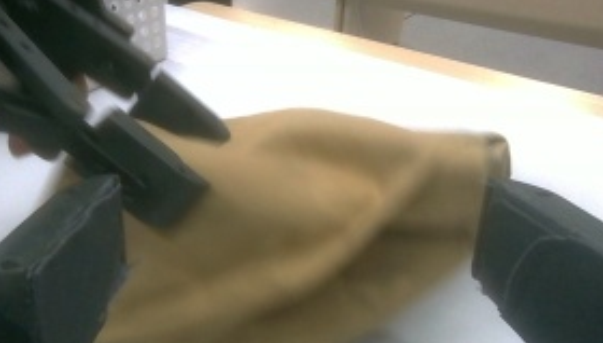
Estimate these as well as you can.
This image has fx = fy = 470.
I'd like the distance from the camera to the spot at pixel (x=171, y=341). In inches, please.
Its depth is about 7.1in.
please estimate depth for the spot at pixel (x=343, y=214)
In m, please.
About 0.181m from the camera.
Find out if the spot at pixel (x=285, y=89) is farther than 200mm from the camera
Yes.
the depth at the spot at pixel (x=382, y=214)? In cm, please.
18.0cm.
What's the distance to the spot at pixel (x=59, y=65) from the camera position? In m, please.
It's 0.178m away.
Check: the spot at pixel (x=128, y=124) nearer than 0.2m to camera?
Yes.
